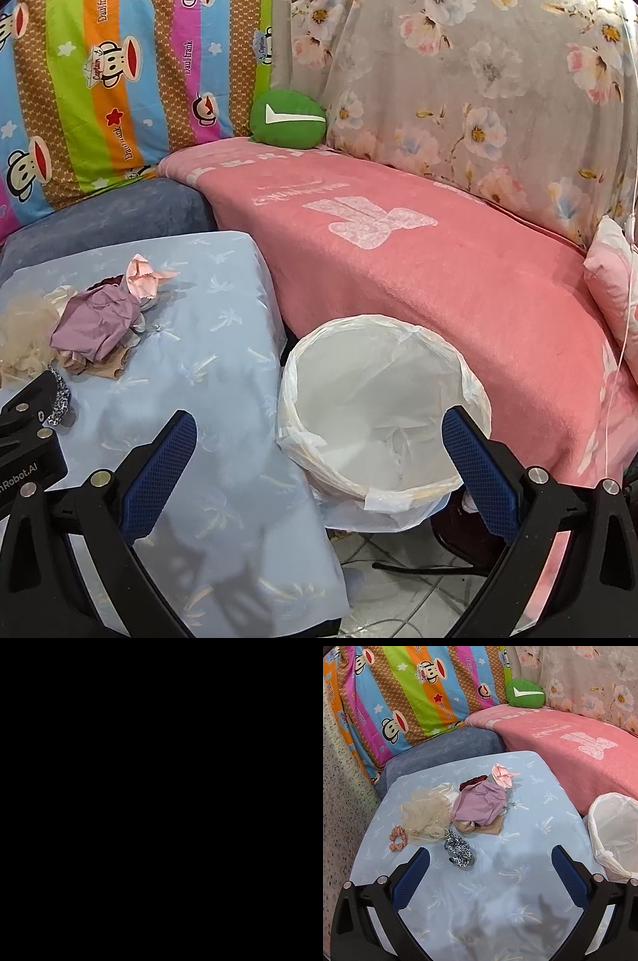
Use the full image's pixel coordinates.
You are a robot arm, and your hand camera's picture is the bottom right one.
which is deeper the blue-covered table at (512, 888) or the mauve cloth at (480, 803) The mauve cloth
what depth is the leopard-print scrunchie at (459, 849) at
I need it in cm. 28 centimeters
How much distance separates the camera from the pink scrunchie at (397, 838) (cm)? 37 centimeters
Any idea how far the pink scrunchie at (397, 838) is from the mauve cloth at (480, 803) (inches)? 10 inches
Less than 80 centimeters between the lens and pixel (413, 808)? Yes
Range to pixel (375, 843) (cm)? 38 centimeters
